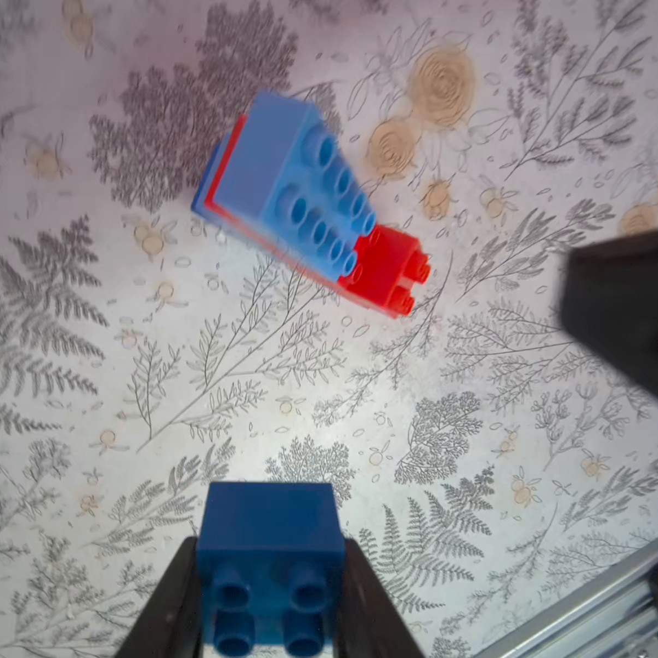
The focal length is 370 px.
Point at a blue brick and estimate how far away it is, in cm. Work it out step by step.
Location: (272, 540)
Endpoints: (197, 568), (342, 571)
Size in pixels = √((342 − 197)² + (571 − 568)²) = 145 px
Real size ≈ 3.1 cm
Distance = focal length × real size ÷ size in pixels = 370 × 3.1 ÷ 145 = 7.9 cm
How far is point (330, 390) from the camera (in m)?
0.22
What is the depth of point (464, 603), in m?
0.27
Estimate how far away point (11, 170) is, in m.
0.17
